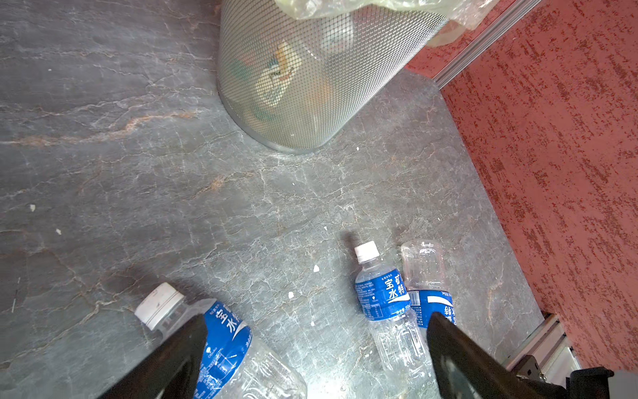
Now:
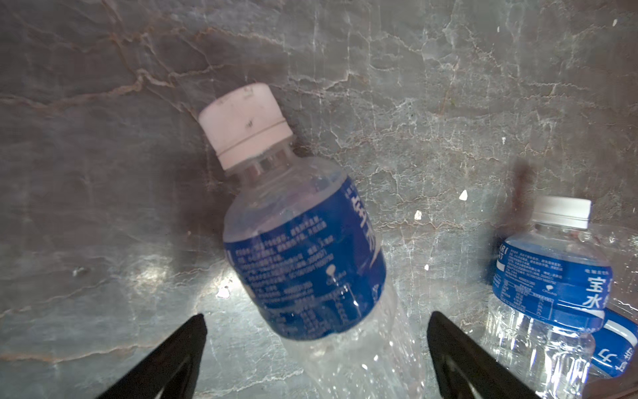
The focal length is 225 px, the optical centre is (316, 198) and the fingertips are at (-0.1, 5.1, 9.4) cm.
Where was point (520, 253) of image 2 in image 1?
[358, 285]
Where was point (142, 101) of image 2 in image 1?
[99, 317]
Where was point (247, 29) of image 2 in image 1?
[153, 254]
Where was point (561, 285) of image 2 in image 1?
[377, 293]
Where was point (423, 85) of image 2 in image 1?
[262, 228]
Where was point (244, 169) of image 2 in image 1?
[161, 325]
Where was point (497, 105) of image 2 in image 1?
[312, 214]
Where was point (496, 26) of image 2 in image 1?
[291, 183]
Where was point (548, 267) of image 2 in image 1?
[368, 286]
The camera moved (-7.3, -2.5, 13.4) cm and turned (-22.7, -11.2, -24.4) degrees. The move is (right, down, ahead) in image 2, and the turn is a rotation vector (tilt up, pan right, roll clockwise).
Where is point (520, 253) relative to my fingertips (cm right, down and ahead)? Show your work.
Same point in image 1: (358, 285)
Lens distortion: small
Without the rotation = (358, 285) rotated by (22.7, 11.2, 24.4) degrees = (379, 214)
Disparity in x = 379 - 520 = -141 px
Pixels from centre = 379 - 316 = 63 px
Depth = (focal length × move right - pixels from centre × move ahead) / disparity = (225 × (-7.3) - 63 × 13.4) / (-141) = (-1642.5 - 844.2) / (-141) = -2486.7 / (-141) = 17.6 cm
Right of the camera ≈ 16.1 cm
Down from the camera ≈ 4.1 cm
Offset = (right, down, depth) - fingertips = (16.1, 4.1, 17.6) - (-0.1, 5.1, 9.4) = (16.2, -1.0, 8.2) cm
Is that point where the fingertips would close? no
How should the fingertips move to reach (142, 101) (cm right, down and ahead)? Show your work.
Same point in image 1: (99, 317)
Lens distortion: small, but non-square pixels can throw off triangulation
Depth ≈ 10.4 cm
Right of the camera ≈ -8.1 cm
Down from the camera ≈ -4.2 cm
Offset = (right, down, depth) - fingertips = (-8.1, -4.2, 10.4) - (-0.1, 5.1, 9.4) = (-8.0, -9.3, 1.0) cm
Is that point where the fingertips would close? no
